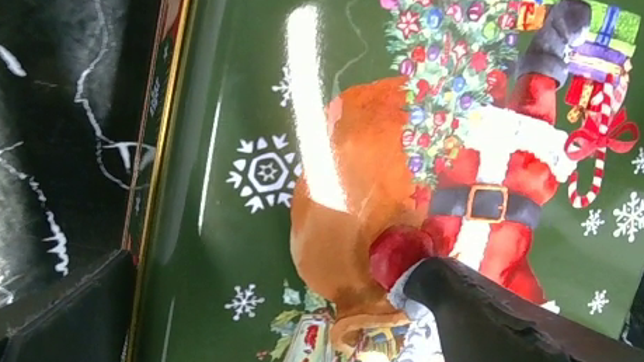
I need to move sideways to line up with the lid at [425, 51], and the move is 3.4 cm to the right.
Along the tool axis, the lid at [425, 51] sits beyond the tool tip by 3.2 cm.
